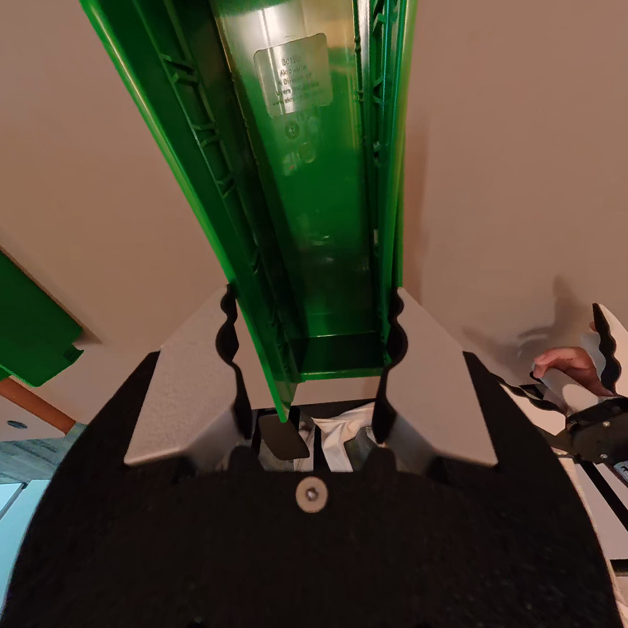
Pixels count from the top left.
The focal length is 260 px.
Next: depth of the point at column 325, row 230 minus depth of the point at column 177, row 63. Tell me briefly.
Looks like 8.6 centimeters.
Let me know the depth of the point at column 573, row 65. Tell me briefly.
Maybe 19.9 centimeters.
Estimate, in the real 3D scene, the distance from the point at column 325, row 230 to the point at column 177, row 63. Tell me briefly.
roughly 11.5 centimeters
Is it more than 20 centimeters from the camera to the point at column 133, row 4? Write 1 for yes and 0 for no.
0
